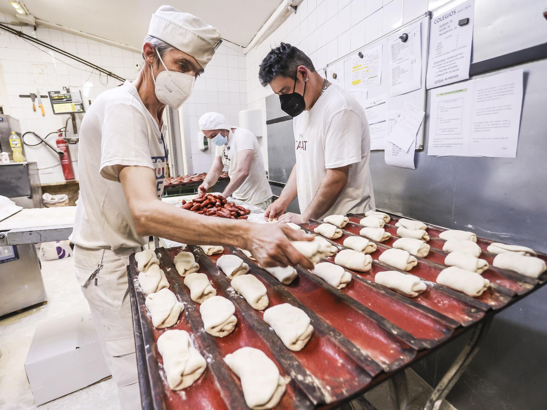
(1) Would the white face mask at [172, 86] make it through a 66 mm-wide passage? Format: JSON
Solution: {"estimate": false}
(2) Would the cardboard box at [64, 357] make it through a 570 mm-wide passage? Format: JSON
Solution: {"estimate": true}
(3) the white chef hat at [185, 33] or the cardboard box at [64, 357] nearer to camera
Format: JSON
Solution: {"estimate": "white chef hat"}
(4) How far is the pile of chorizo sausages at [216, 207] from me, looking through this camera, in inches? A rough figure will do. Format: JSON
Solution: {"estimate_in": 77}
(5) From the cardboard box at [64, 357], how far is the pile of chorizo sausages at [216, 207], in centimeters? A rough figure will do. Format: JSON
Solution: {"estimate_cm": 105}
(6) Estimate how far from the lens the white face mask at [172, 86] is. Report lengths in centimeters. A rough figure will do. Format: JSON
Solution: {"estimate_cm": 105}
